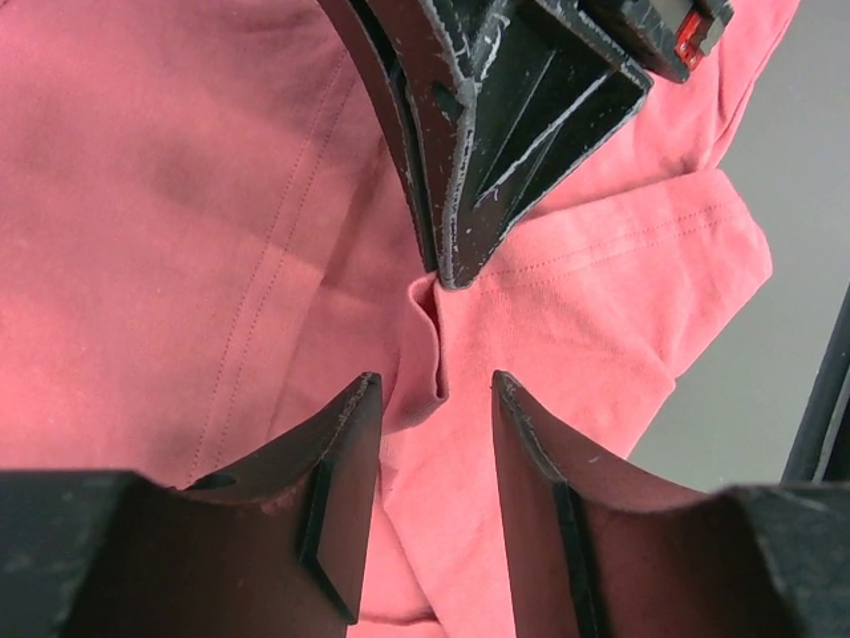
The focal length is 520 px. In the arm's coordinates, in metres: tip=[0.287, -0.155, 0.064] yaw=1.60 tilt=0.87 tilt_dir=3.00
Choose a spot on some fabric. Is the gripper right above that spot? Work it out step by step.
Fabric: pixel (210, 266)
Spot straight below the gripper: (435, 386)
Error right in the picture ~ -0.067 m
Error up in the picture ~ 0.036 m
Picture right, in the arm's axes = (cos(yaw), sin(yaw)) = (cos(1.60), sin(1.60)) = (-0.029, 1.000)
Picture up, in the arm's axes = (-sin(yaw), cos(yaw)) = (-1.000, -0.029)
Move = error right * picture right + error up * picture up = -0.067 * (-0.029, 1.000) + 0.036 * (-1.000, -0.029) = (-0.034, -0.068) m
Target = tip + move = (0.287, -0.155) + (-0.034, -0.068) = (0.253, -0.223) m
Distance to move = sqrt((-0.034)**2 + (-0.068)**2) = 0.076 m
Lined up (within 0.02 m)? 0.076 >= 0.02, so no
